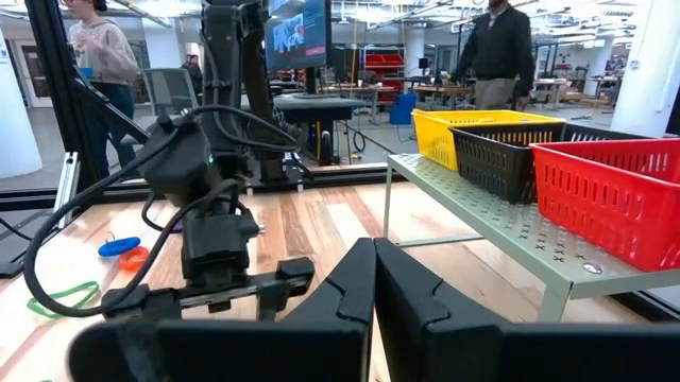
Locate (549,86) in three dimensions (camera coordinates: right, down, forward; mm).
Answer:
(2803, -1422, 4590)

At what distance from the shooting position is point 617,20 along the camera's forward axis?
445.8 cm

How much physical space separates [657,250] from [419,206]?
19.07 inches

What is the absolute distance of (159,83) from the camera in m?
3.43

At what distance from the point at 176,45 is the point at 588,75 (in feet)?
17.80

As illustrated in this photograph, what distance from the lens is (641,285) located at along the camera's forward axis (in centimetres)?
19.5

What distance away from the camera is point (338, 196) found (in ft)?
2.39

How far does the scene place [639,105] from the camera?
17.196 ft

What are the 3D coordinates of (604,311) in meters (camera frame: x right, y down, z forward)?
(0.292, 0.132, 0.379)

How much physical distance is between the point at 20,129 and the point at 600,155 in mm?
4785

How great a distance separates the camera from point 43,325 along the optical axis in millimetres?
356

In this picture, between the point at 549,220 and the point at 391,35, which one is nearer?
the point at 549,220

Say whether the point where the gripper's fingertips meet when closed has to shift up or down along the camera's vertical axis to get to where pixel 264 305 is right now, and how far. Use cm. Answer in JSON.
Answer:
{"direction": "down", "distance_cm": 8.5}

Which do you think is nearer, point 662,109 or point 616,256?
point 616,256

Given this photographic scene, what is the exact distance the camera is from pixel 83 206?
0.66 metres

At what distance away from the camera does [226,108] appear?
1.264 feet

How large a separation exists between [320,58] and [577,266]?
3.296 ft

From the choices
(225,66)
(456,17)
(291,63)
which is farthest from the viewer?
(456,17)

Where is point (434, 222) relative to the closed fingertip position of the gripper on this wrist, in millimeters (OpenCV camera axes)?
(152, 34, 493)

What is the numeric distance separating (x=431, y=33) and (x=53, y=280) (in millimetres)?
5093

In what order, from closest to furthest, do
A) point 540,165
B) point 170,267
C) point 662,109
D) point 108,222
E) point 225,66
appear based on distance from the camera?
point 540,165
point 225,66
point 170,267
point 108,222
point 662,109

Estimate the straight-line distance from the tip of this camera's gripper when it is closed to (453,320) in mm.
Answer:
53

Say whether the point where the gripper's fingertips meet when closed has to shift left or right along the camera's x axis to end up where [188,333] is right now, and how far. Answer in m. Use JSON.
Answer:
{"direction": "left", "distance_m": 0.026}

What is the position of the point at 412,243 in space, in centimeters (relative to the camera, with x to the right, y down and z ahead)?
(11.0, 7.8, 52.5)

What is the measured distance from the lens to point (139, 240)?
0.51 metres

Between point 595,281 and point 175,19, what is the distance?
16.111 feet

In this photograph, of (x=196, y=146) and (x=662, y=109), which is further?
(x=662, y=109)
